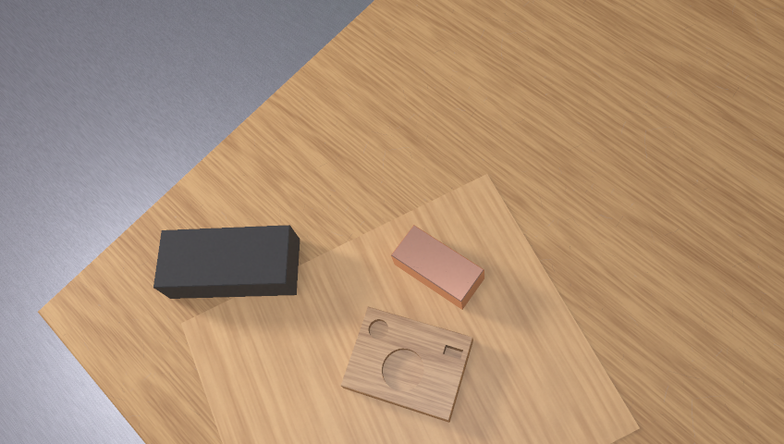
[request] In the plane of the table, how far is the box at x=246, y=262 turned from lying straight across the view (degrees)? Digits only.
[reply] 1
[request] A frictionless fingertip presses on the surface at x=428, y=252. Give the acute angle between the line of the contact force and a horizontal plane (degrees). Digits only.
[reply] 90
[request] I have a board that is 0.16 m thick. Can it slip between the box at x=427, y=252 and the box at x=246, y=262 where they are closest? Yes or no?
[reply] no
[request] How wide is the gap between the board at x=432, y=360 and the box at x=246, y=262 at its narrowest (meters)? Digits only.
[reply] 0.08
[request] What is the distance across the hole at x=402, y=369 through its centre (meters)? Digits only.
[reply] 0.04
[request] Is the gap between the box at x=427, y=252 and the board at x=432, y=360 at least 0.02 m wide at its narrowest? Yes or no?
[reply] yes
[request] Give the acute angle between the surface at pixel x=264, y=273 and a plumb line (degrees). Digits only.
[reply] 90
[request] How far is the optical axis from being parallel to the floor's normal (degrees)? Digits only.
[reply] 23
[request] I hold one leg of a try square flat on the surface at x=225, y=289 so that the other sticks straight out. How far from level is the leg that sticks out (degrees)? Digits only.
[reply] 2
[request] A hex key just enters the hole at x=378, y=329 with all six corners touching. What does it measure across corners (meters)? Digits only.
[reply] 0.02
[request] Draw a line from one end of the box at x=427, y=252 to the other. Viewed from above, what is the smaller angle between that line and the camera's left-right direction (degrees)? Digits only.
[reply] 37
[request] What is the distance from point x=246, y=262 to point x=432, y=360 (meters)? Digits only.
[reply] 0.21
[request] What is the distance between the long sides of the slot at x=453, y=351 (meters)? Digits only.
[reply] 0.01
